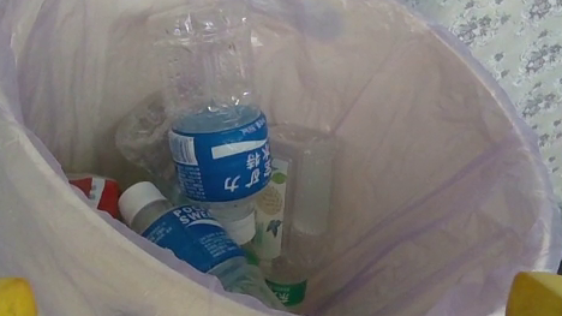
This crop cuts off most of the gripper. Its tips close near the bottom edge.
**Estimate the distance from the camera to the green-and-white label at (270, 202). In cm, please. Roughly is fine.**
The depth is 34 centimetres.

**What lateral offset do the fingertips have to make up to be aligned with the blue label at (185, 231)? In cm, please. Roughly is fine.**
Close to 5 centimetres left.

**In the left-right direction, how far is the bin at (33, 70) from the fingers? In cm, please. Roughly is fine.**
Looks like 12 centimetres left.

**What depth does the camera see the bin at (33, 70) at? In cm, please. Roughly is fine.**
Roughly 24 centimetres.

**What is the distance between the camera and the blue label at (185, 231)? In cm, please. Roughly is fine.**
It's 28 centimetres away.

